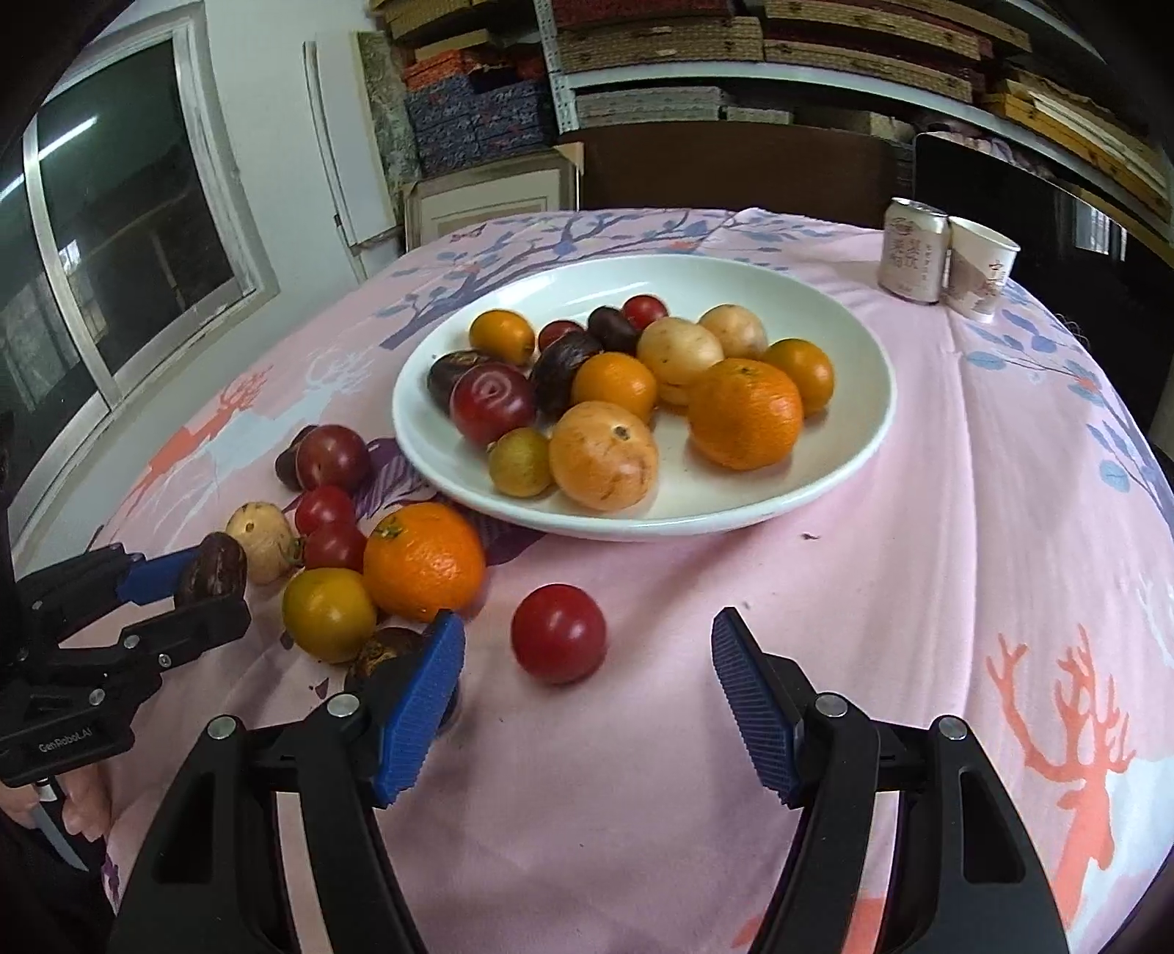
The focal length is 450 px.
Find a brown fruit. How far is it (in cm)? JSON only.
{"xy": [213, 569], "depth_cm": 12.6}
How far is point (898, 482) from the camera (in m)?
0.170
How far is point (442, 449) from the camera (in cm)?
19.9
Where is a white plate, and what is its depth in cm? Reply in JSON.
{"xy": [844, 412], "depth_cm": 18.1}
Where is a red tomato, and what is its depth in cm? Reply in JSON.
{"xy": [560, 633], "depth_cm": 12.7}
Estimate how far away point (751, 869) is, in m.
0.086
